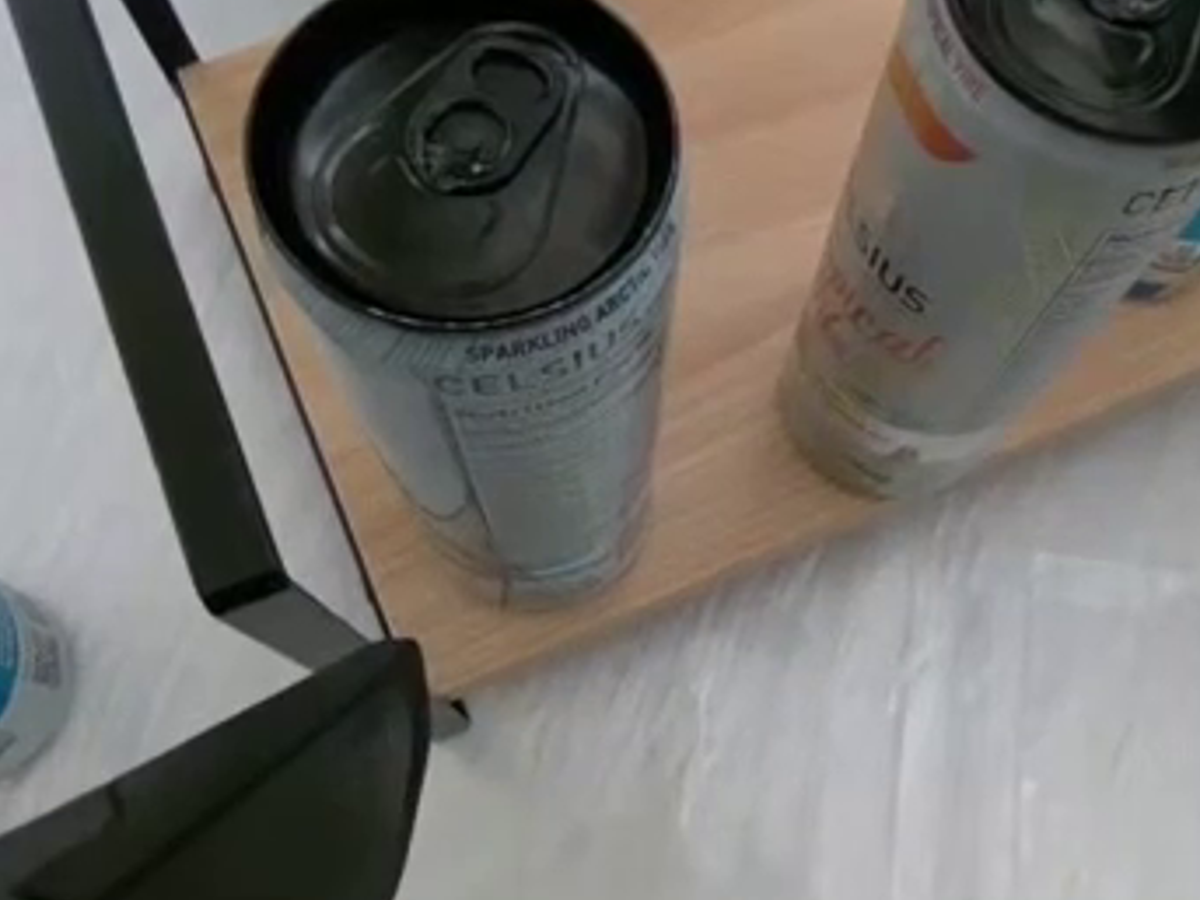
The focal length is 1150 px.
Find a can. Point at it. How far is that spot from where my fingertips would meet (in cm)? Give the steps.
Where the fingertips would meet: at (824, 720), depth ≈ 10.9 cm
Can: at (1110, 8), depth ≈ 15.8 cm
Forward = object depth - fingertip depth = 15.8 - 10.9 = 4.9 cm
Right of the fingertips ≈ 4.5 cm
Down from the fingertips ≈ -9.0 cm
Distance = √(forward² + right² + down²) = √(4.9² + 4.5² + (-9.0)²) = 11.2 cm
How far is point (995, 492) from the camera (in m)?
0.347
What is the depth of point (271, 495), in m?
0.328
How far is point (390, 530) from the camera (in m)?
0.286
